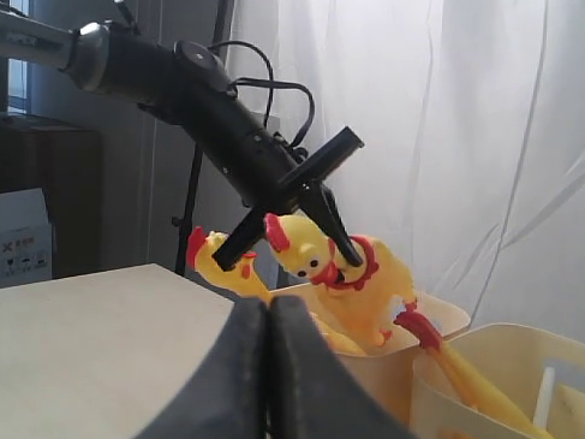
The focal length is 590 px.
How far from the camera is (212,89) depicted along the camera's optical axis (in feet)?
1.598

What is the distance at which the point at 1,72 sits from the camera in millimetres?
2182

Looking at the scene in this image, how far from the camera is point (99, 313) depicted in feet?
3.078

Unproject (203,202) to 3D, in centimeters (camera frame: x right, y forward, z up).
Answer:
(-24.5, 162.3, 4.6)

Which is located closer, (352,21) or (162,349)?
(162,349)

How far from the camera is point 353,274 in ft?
1.716

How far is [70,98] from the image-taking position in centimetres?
217.7

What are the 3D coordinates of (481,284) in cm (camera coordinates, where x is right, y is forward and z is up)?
(27.9, 90.1, -9.5)

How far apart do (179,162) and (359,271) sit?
1.272 meters

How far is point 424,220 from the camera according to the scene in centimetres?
96.6

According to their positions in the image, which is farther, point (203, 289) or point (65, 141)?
point (65, 141)

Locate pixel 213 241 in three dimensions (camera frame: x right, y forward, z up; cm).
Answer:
(-8.3, 62.1, -2.3)

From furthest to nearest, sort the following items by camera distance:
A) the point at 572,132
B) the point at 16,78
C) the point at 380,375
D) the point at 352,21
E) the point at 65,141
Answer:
the point at 16,78, the point at 65,141, the point at 352,21, the point at 572,132, the point at 380,375

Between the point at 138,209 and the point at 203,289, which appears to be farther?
the point at 138,209

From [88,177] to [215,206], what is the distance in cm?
63.5

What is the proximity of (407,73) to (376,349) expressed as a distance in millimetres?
546

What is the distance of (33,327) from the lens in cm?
86.4

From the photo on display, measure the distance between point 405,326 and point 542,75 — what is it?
0.445 meters

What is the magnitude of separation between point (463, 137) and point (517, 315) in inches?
10.51

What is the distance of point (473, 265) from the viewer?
2.975 ft

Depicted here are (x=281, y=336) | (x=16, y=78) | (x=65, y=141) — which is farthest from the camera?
(x=16, y=78)

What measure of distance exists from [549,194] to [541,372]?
9.89 inches

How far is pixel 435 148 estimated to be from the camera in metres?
0.939
